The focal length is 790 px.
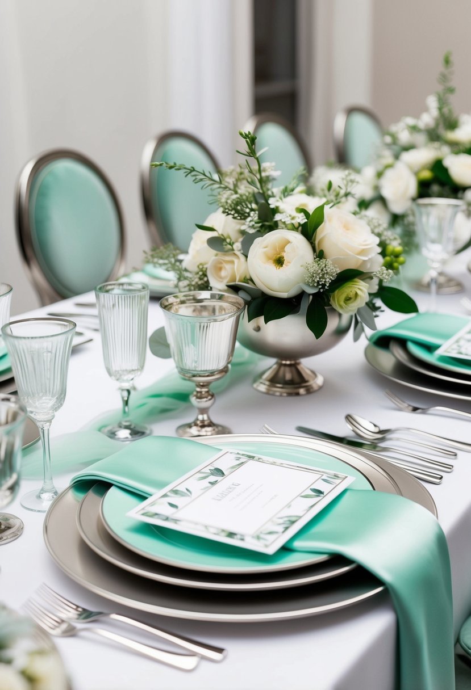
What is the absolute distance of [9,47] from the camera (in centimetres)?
276

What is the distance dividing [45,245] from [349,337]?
0.87m

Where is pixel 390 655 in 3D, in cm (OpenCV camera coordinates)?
(12, 25, 63)

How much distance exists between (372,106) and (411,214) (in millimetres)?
3380

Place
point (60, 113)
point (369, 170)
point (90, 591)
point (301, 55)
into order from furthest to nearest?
point (301, 55)
point (60, 113)
point (369, 170)
point (90, 591)

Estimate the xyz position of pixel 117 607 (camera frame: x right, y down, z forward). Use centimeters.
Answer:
(-9, 21, 62)

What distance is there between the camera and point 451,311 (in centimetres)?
147

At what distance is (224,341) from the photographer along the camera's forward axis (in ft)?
3.01

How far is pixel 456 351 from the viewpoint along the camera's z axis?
1.11 m

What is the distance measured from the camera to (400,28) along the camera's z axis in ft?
15.4

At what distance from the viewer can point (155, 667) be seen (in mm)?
558

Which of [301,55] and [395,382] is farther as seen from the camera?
[301,55]

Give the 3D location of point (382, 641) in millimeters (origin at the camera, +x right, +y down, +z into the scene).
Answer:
(113, 228, 608)

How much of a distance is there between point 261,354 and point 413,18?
414 cm

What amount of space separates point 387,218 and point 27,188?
0.83 meters

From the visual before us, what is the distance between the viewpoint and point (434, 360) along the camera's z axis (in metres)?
1.10

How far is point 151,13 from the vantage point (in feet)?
11.0

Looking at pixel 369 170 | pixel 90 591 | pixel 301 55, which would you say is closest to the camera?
pixel 90 591

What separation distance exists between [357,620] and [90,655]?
0.20 metres

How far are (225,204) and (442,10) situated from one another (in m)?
4.06

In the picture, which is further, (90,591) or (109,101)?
(109,101)

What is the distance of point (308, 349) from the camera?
3.53 feet
